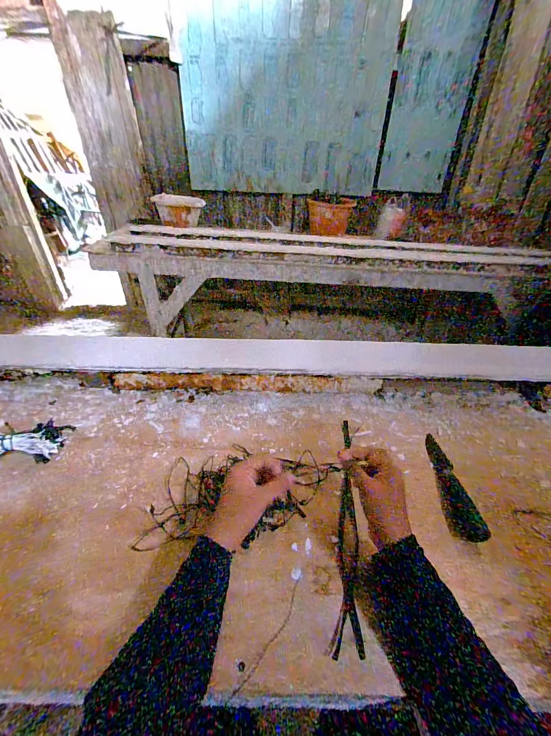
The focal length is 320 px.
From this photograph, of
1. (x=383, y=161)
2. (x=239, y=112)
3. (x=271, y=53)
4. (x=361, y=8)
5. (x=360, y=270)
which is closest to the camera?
(x=360, y=270)

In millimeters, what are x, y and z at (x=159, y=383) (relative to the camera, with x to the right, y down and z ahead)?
(-241, 32, 660)

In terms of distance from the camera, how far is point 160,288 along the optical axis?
1554 mm

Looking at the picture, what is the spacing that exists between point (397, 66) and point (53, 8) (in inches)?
75.84

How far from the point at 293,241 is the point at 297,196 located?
0.834 m

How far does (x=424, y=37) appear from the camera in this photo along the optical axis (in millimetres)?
1760

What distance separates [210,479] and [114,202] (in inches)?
93.44

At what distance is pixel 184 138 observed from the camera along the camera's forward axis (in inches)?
82.81

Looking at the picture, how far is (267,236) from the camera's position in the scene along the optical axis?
1.560m

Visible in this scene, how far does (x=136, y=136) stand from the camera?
5.962 feet

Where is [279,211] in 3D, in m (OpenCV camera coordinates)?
(0.025, -1.104, 2.247)

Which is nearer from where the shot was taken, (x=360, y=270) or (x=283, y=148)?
(x=360, y=270)

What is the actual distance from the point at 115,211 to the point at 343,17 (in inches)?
68.32

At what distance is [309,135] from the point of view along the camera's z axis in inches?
79.27

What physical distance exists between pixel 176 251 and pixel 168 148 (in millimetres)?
1177

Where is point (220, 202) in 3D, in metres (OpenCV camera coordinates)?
(-0.396, -1.186, 2.286)

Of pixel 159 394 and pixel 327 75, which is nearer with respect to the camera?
pixel 159 394

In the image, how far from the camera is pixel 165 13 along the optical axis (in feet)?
5.665

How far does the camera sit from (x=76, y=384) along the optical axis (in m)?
0.674

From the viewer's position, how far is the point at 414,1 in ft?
5.536

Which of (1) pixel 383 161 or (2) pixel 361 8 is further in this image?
(1) pixel 383 161

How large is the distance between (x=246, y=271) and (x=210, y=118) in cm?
128.6

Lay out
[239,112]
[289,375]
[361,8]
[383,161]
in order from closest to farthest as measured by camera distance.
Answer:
1. [289,375]
2. [361,8]
3. [239,112]
4. [383,161]
